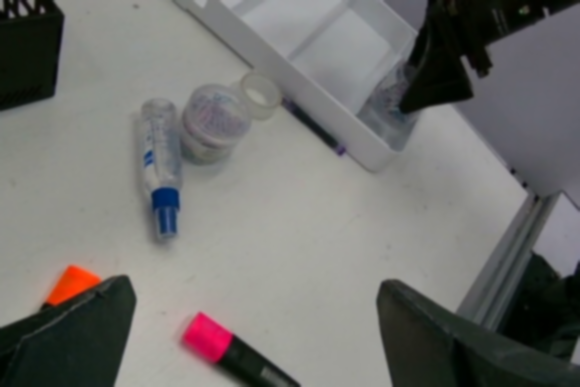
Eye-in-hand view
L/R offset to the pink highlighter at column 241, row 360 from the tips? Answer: left by 1.6 cm
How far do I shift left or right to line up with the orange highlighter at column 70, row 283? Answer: left by 13.4 cm
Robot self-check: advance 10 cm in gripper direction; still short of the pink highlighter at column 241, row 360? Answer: no
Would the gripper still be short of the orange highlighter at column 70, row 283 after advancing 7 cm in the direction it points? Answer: yes
